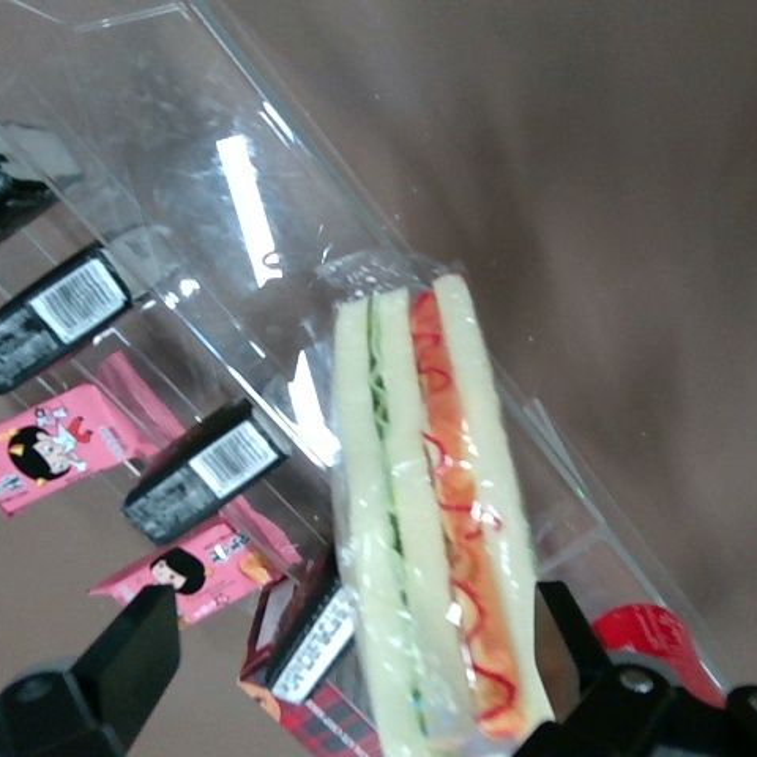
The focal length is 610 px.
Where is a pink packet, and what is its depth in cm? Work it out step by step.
Pixel: (74, 434)
Endpoints: (31, 408), (65, 486)
Size in the image = √((65 - 31)² + (486 - 408)²) = 85 px
True size ≈ 4.8 cm
Distance = focal length · true size / size in the image = 610 · 4.8 / 85 = 34.4 cm
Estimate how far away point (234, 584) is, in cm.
36.3
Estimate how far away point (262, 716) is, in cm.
48.5
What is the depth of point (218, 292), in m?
0.234
